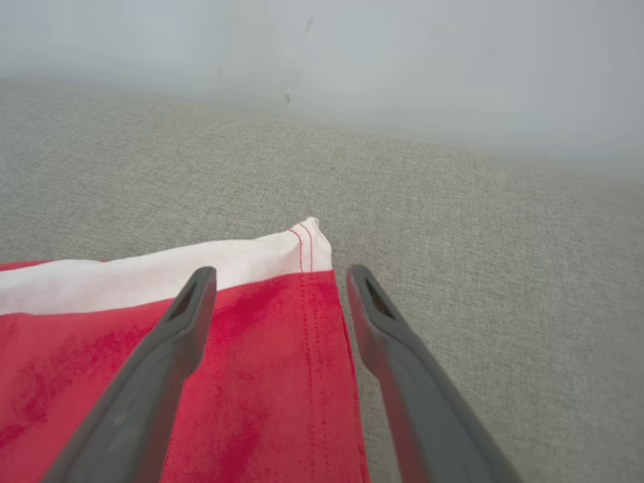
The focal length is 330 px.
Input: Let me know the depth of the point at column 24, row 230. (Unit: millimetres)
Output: About 182 millimetres
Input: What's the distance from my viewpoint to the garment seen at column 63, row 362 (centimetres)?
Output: About 12.5 centimetres
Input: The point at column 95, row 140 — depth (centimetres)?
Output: About 23.3 centimetres
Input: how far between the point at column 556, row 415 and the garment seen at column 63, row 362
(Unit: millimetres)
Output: About 205 millimetres
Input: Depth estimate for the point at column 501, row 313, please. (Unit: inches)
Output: About 6.1 inches
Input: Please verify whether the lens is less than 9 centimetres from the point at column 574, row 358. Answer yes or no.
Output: No
